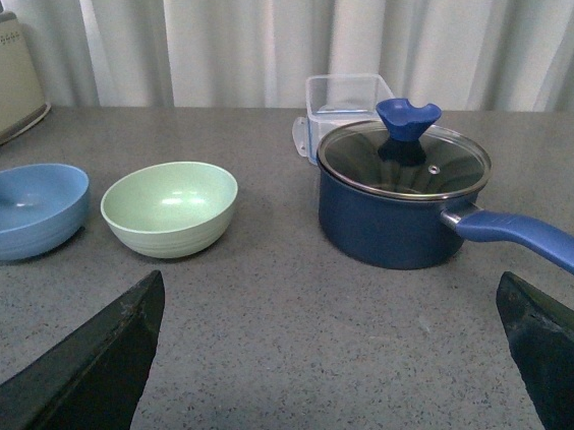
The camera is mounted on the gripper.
The green bowl is approximately 126 mm in width.
The range from the camera to the green bowl is 461 mm.
